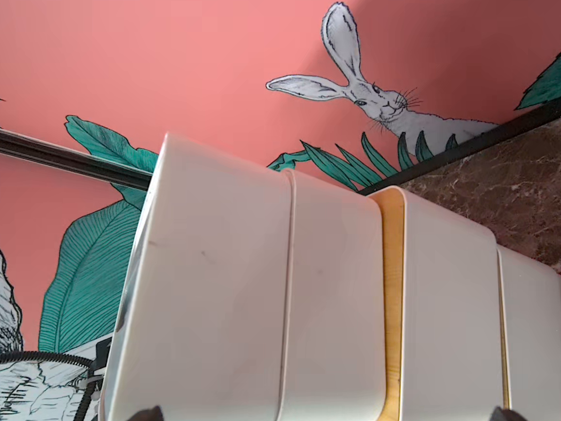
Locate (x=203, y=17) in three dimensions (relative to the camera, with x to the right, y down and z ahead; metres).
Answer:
(-0.083, -0.201, 0.401)

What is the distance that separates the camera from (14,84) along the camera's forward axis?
593 millimetres

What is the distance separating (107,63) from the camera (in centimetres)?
51.0

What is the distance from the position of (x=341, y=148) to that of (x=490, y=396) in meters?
0.465

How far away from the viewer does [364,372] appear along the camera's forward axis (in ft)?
0.501

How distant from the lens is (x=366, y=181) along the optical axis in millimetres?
684

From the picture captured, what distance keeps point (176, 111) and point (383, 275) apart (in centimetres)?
50.1

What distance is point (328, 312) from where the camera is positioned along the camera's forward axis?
15.7 cm

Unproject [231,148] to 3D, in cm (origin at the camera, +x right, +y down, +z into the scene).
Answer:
(-9.0, -10.9, 66.5)

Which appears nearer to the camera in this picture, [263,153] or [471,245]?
[471,245]

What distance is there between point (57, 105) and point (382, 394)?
68.9 cm

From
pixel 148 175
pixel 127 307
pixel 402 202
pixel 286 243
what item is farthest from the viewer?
pixel 148 175

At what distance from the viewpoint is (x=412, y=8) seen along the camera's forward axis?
32.5 cm

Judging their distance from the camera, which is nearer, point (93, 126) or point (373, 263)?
point (373, 263)

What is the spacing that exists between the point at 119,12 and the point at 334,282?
1.351ft

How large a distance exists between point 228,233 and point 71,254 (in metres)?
0.740

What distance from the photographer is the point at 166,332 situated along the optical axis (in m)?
0.127

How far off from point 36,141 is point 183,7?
53.9cm

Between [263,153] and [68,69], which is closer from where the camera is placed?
[68,69]

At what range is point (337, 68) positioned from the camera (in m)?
0.424

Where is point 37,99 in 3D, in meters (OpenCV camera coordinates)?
(-0.402, -0.170, 0.624)

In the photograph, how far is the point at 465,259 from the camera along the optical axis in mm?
194

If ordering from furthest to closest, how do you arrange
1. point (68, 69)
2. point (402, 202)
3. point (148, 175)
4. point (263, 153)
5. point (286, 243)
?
point (148, 175) → point (263, 153) → point (68, 69) → point (402, 202) → point (286, 243)
